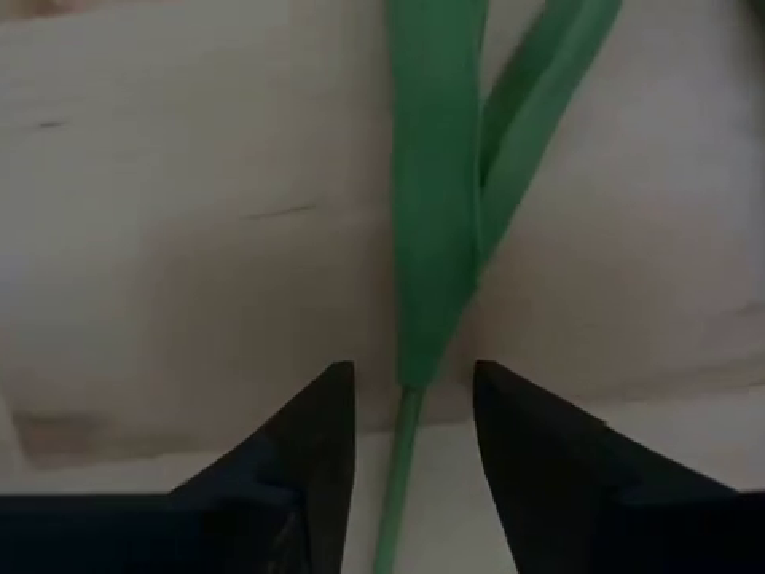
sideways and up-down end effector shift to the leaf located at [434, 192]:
Right 1 millimetre, then up 40 millimetres.
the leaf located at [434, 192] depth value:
93 millimetres.
